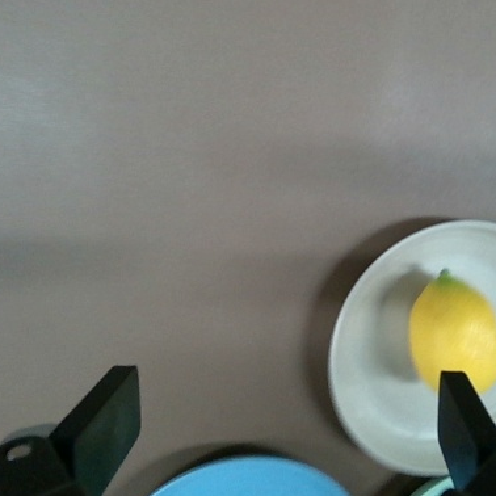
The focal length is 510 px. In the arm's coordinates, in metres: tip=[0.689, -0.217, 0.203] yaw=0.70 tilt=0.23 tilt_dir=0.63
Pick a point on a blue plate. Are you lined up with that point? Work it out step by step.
Blue plate: pixel (236, 484)
Where the gripper would land: (242, 262)
Gap right in the picture ≈ -0.011 m
Gap up in the picture ≈ -0.162 m
Picture right, in the arm's axes = (cos(yaw), sin(yaw)) = (cos(0.70), sin(0.70)) = (0.765, 0.644)
Picture up, in the arm's axes = (-sin(yaw), cos(yaw)) = (-0.644, 0.765)
Move = gap right * picture right + gap up * picture up = -0.011 * (0.765, 0.644) + (-0.162) * (-0.644, 0.765) = (0.096, -0.131) m
Target = tip + move = (0.689, -0.217) + (0.096, -0.131) = (0.785, -0.348) m
Length of the move = sqrt(0.096^2 + (-0.131)^2) = 0.162 m
Lined up (within 0.02 m)? 0.162 >= 0.02, so no
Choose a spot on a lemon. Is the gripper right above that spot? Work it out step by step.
Lemon: pixel (453, 324)
Where the gripper would land: (242, 262)
Gap right in the picture ≈ 0.133 m
Gap up in the picture ≈ -0.039 m
Picture right, in the arm's axes = (cos(yaw), sin(yaw)) = (cos(0.70), sin(0.70)) = (0.765, 0.644)
Picture up, in the arm's axes = (-sin(yaw), cos(yaw)) = (-0.644, 0.765)
Move = gap right * picture right + gap up * picture up = 0.133 * (0.765, 0.644) + (-0.039) * (-0.644, 0.765) = (0.127, 0.056) m
Target = tip + move = (0.689, -0.217) + (0.127, 0.056) = (0.816, -0.161) m
Length of the move = sqrt(0.127^2 + 0.056^2) = 0.139 m
Lined up (within 0.02 m)? 0.139 >= 0.02, so no
